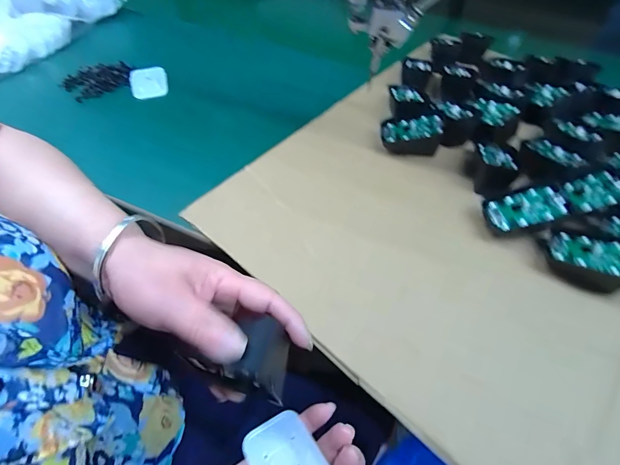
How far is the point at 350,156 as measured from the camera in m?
0.395

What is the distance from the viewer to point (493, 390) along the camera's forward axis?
25.8cm

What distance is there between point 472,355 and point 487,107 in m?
0.288

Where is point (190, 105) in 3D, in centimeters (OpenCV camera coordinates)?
(-15.8, -16.8, 45.3)

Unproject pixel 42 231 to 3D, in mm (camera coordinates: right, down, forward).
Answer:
(-191, -1, 245)

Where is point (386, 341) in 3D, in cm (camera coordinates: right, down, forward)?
(6.1, 8.8, 27.4)

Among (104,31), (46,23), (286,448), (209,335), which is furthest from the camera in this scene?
(104,31)

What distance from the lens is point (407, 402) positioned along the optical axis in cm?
25.0

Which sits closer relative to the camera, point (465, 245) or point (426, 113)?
point (465, 245)

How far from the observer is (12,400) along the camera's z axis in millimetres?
172

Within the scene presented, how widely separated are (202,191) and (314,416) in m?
0.241

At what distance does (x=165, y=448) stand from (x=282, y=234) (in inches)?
8.02

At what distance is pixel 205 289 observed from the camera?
0.216m

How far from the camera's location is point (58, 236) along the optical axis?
0.803ft

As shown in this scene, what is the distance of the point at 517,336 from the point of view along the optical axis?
28.0cm

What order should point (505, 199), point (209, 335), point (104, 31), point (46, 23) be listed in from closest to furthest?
point (209, 335) → point (505, 199) → point (46, 23) → point (104, 31)

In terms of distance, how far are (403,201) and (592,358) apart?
0.666 ft

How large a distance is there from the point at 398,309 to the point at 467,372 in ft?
0.224

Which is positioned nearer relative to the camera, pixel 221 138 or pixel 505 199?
pixel 505 199

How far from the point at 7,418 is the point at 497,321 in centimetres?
32.8

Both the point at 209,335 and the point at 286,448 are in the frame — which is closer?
the point at 209,335

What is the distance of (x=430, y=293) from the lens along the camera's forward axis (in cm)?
30.0

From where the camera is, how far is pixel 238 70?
51.3cm
